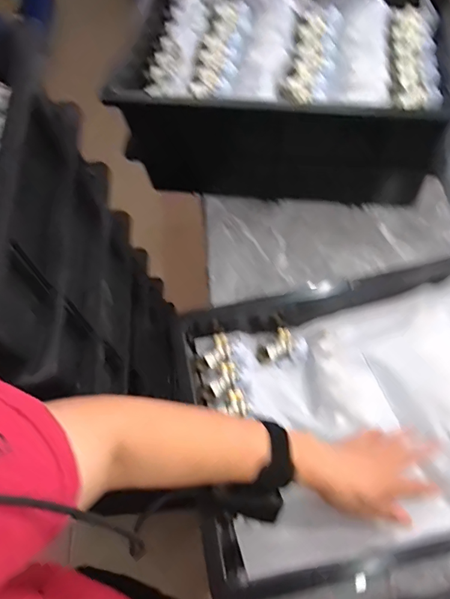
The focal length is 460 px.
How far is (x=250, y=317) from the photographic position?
1.901ft

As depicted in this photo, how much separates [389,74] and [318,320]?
347 mm

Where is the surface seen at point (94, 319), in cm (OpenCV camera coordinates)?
(-12.7, 2.1, 46.4)

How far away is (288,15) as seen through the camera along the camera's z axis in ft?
2.408

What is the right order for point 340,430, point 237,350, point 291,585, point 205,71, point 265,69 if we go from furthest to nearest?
1. point 205,71
2. point 265,69
3. point 237,350
4. point 340,430
5. point 291,585

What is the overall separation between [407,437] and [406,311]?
0.502ft

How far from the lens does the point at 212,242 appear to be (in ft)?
2.323

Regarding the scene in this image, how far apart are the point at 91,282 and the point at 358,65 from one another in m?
0.467

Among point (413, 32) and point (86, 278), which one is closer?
point (86, 278)

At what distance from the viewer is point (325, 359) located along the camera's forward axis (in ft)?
1.823

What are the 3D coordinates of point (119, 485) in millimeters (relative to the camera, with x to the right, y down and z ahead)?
(-78, 139, 336)

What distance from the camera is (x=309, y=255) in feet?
2.185

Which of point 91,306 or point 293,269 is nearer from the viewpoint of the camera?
point 91,306

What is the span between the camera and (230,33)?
74.8 cm

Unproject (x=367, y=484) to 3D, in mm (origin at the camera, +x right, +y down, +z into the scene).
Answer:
(127, 164, 385)

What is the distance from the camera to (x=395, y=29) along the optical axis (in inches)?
27.62

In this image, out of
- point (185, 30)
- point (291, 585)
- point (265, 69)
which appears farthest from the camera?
point (185, 30)

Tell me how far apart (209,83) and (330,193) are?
0.225 m

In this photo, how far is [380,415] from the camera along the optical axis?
0.494 meters

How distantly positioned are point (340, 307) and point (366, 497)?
0.245m

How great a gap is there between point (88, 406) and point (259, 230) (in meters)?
0.450

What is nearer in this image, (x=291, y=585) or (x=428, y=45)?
(x=291, y=585)

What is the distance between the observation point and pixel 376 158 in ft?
1.921
